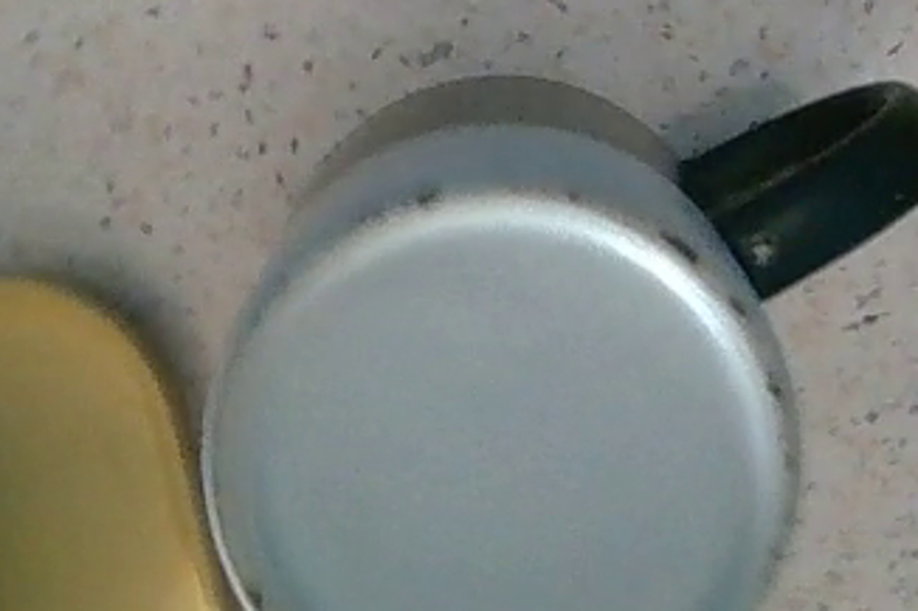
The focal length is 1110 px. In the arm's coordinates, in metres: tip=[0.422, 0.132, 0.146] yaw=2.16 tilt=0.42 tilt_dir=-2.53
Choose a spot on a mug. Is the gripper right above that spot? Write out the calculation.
Mug: at (511, 451)
Where the gripper would land: (489, 465)
Offset right in the picture ≈ 0.002 m
Offset up in the picture ≈ 0.002 m
Picture right, in the arm's axes = (cos(yaw), sin(yaw)) = (cos(2.16), sin(2.16)) = (-0.556, 0.831)
Picture up, in the arm's axes = (-sin(yaw), cos(yaw)) = (-0.831, -0.556)
Move = offset right * picture right + offset up * picture up = 0.002 * (-0.556, 0.831) + 0.002 * (-0.831, -0.556) = (-0.003, 0.001) m
Target = tip + move = (0.422, 0.132) + (-0.003, 0.001) = (0.419, 0.133) m
Length of the move = sqrt((-0.003)^2 + 0.001^2) = 0.003 m
Lined up (within 0.02 m)? 0.003 < 0.02, so yes
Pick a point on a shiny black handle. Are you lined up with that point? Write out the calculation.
Shiny black handle: at (834, 170)
Where the gripper would land: (489, 465)
Offset right in the picture ≈ 0.050 m
Offset up in the picture ≈ 0.032 m
Picture right, in the arm's axes = (cos(yaw), sin(yaw)) = (cos(2.16), sin(2.16)) = (-0.556, 0.831)
Picture up, in the arm's axes = (-sin(yaw), cos(yaw)) = (-0.831, -0.556)
Move = offset right * picture right + offset up * picture up = 0.050 * (-0.556, 0.831) + 0.032 * (-0.831, -0.556) = (-0.054, 0.024) m
Target = tip + move = (0.422, 0.132) + (-0.054, 0.024) = (0.368, 0.156) m
Length of the move = sqrt((-0.054)^2 + 0.024^2) = 0.059 m
Lined up (within 0.02 m)? 0.059 >= 0.02, so no
